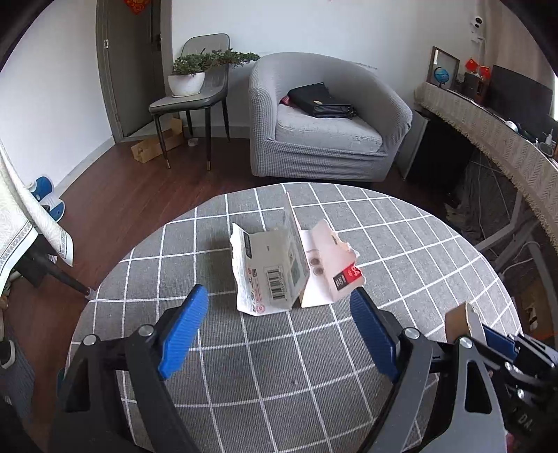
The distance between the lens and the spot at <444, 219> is 1020 millimetres.
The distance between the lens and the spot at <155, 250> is 172 millimetres.
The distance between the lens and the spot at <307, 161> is 891 millimetres.
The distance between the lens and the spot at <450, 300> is 148 millimetres.
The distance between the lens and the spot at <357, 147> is 835 millimetres.
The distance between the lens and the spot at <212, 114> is 1362 millimetres.
